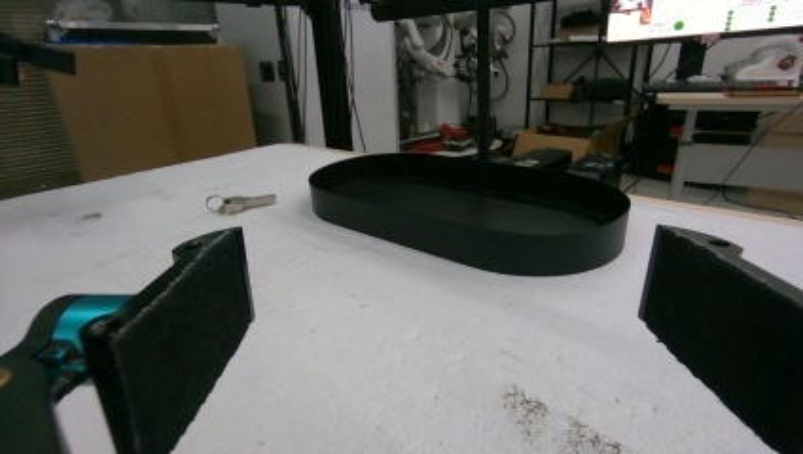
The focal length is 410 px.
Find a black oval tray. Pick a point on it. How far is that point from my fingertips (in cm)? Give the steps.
Where the fingertips would meet: pixel (433, 250), depth ≈ 11.2 cm
Black oval tray: pixel (512, 220), depth ≈ 35.3 cm
Ahead = object depth − fingertip depth = 35.3 − 11.2 = 24.1 cm
Right of the fingertips ≈ 8.7 cm
Down from the fingertips ≈ -1.2 cm
Distance = √(ahead² + right² + down²) = √(24.1² + 8.7² + (-1.2)²) = 25.7 cm
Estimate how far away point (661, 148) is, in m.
2.461
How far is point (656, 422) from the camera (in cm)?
15.8
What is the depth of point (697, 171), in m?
1.582
